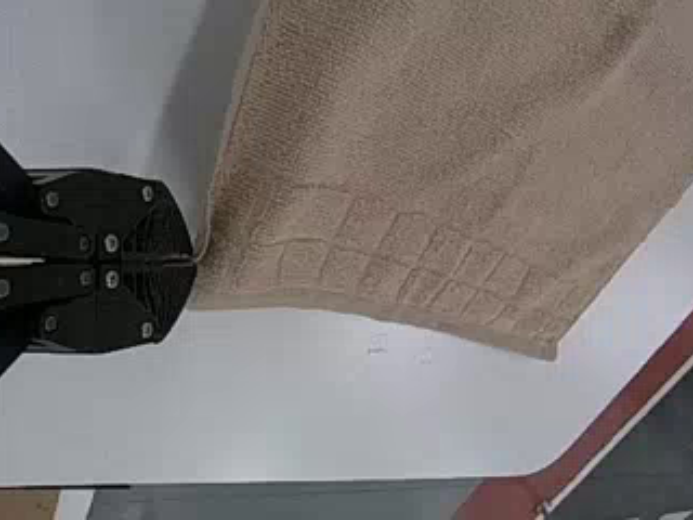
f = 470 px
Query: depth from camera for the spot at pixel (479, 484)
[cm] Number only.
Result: 245.2
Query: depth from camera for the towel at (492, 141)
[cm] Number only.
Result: 25.1
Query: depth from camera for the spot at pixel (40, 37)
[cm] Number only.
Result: 16.8
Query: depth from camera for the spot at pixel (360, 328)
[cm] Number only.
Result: 30.3
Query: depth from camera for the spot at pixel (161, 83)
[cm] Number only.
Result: 18.9
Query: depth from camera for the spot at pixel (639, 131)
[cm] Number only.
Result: 29.1
